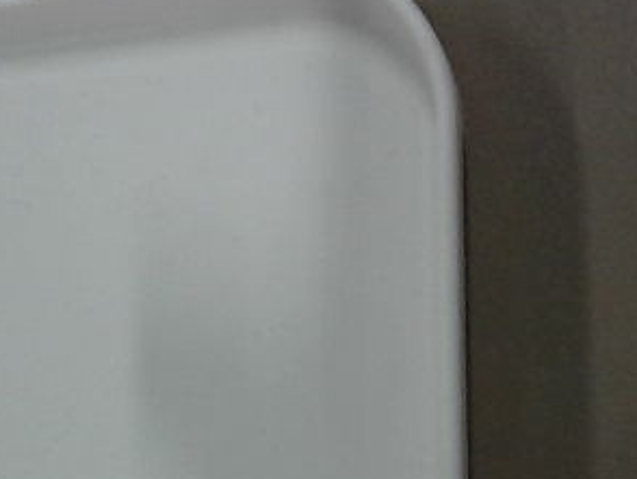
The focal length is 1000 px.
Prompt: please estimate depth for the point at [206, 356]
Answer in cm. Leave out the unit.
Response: 19.4

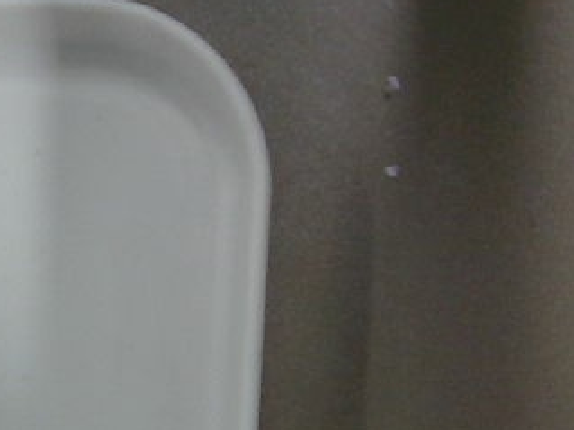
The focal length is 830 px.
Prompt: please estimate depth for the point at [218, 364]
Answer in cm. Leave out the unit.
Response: 15.9

